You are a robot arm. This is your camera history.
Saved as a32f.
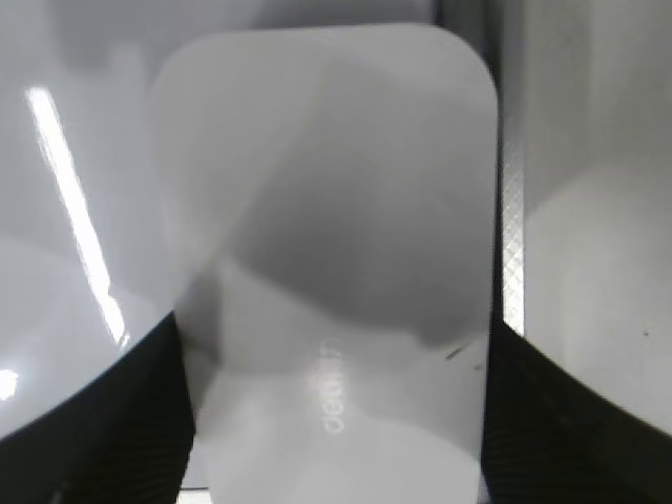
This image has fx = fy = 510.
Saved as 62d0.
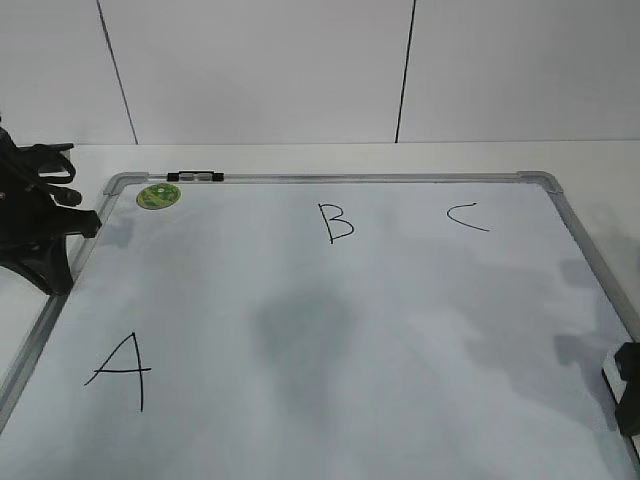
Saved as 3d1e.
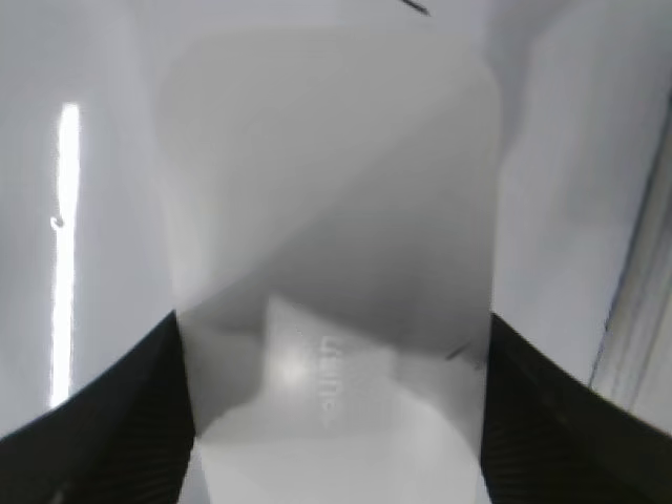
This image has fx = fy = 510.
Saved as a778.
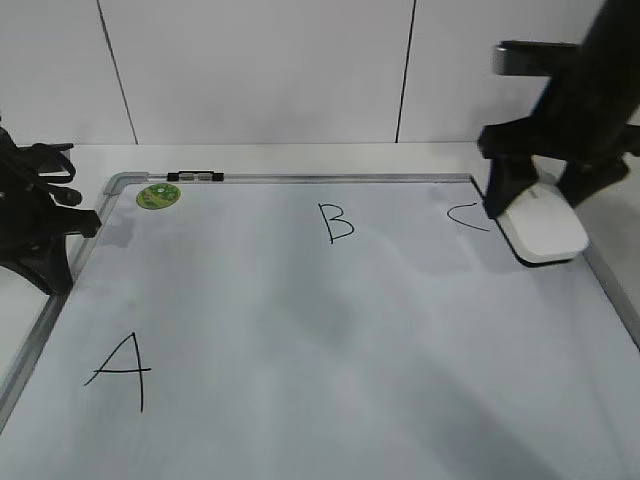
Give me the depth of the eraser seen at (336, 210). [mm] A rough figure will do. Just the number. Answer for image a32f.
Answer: 91
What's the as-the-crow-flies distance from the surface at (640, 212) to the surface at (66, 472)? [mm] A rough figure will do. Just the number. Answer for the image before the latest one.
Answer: 214
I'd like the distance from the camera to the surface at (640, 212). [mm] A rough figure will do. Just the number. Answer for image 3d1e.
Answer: 207
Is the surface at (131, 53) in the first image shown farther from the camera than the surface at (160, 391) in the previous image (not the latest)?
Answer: Yes
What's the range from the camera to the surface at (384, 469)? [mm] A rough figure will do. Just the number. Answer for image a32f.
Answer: 108
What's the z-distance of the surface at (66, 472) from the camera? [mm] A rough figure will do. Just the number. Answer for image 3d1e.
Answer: 63
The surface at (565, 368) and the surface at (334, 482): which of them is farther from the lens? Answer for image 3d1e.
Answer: surface at (565, 368)
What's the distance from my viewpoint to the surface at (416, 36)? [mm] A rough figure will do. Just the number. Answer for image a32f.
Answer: 84
